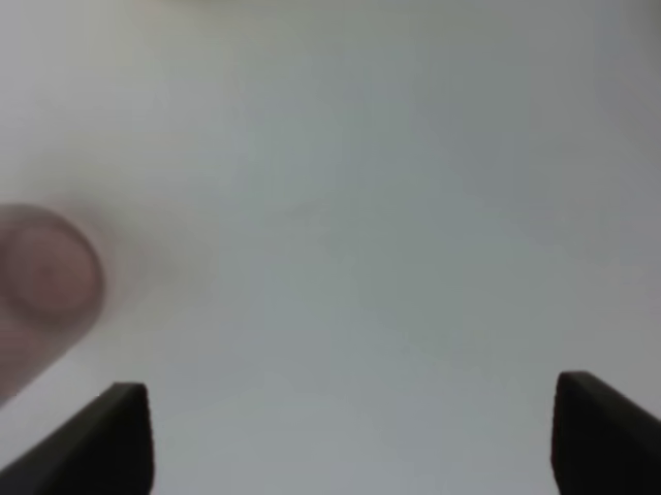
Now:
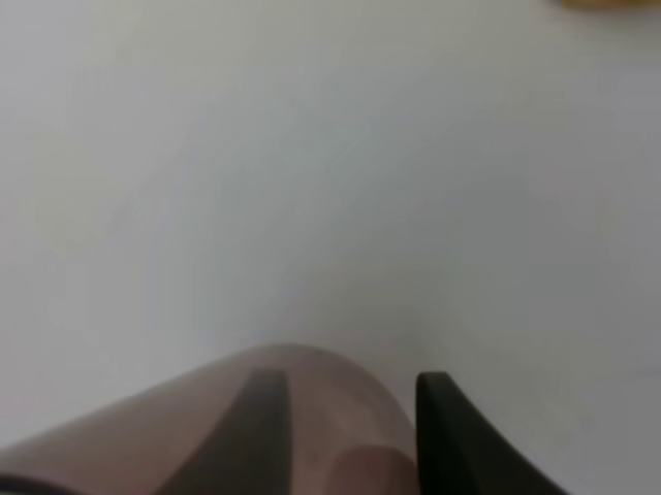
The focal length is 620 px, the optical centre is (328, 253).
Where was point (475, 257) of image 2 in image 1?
[169, 166]
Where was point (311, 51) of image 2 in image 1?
[27, 45]
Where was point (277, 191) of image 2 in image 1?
[27, 143]
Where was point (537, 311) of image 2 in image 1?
[218, 196]
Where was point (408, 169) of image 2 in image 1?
[110, 114]
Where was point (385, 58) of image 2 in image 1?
[77, 42]
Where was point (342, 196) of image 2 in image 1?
[71, 140]
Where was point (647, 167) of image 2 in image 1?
[261, 89]
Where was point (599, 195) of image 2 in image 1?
[237, 112]
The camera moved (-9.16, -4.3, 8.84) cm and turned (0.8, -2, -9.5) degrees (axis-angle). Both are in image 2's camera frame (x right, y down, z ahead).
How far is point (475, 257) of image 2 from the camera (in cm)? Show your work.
Match in image 1: (169, 166)
Lens distortion: small
Without the rotation = (169, 166) rotated by (-0.8, 2, 9.5) degrees = (208, 152)
Disparity in x = 208 - 475 = -267 px
Pixels from centre = 208 - 328 = -120 px
Depth = (focal length * move right - pixels from centre * move ahead) / disparity = (620 * (-9.16) - (-120) * 8.84) / (-267) = (-5679.2 - (-1060.8)) / (-267) = -4618.4 / (-267) = 17.3 cm
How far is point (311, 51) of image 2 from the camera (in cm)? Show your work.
Match in image 1: (27, 45)
Lens distortion: small
Without the rotation = (27, 45) rotated by (-0.8, 2, 9.5) degrees = (91, 14)
Disparity in x = 91 - 311 = -220 px
Pixels from centre = 91 - 328 = -237 px
Depth = (focal length * move right - pixels from centre * move ahead) / disparity = (620 * (-9.16) - (-237) * 8.84) / (-220) = (-5679.2 - (-2095.08)) / (-220) = -3584.12 / (-220) = 16.3 cm
